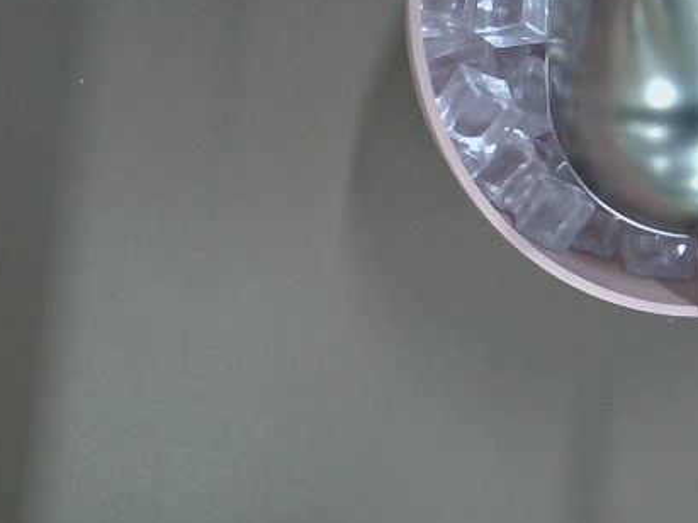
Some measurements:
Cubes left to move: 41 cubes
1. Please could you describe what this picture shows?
A pale pink round container holding clear, ice-like cubes and a shiny metal object sits at the upper right of a plain greyish-brown surface.
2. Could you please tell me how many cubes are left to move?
41 cubes
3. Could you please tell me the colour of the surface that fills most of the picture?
Greyish brown
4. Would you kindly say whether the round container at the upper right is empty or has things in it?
It has things in it
5. the depth at the point at (457, 314)? Round it.
35 centimeters
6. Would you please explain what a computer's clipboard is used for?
It temporarily holds copied or cut data so that it can be pasted elsewhere.
7. Between the point at (379, 430) and the pink bowl @ (481, 194), how far is it? Round it.
15 centimeters
8. Say the depth of the pink bowl @ (481, 194). Round it.
25 centimeters
